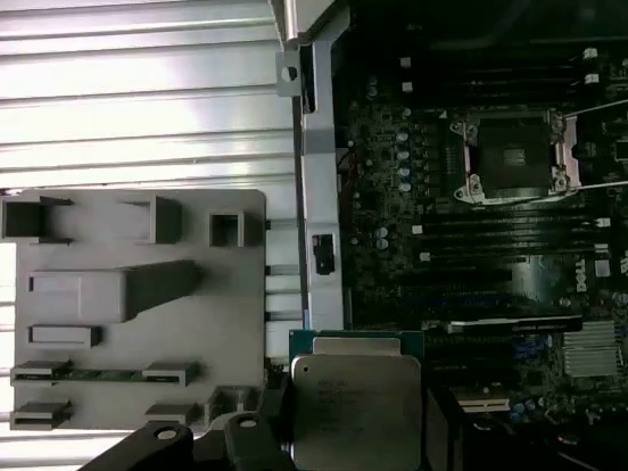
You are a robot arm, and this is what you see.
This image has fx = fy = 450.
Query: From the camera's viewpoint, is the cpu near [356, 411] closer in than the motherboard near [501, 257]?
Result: yes
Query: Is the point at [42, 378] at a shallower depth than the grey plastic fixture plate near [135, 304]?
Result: no
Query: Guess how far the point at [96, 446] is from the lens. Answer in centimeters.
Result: Looking through the camera, the point at [96, 446] is about 39.7 cm away.
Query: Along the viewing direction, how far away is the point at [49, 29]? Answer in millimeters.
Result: From where the picture was taken, the point at [49, 29] is about 405 mm away.
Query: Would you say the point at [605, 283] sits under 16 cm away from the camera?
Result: no
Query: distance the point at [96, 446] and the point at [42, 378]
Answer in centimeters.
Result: The 3D distance between the point at [96, 446] and the point at [42, 378] comes to 7.7 cm.
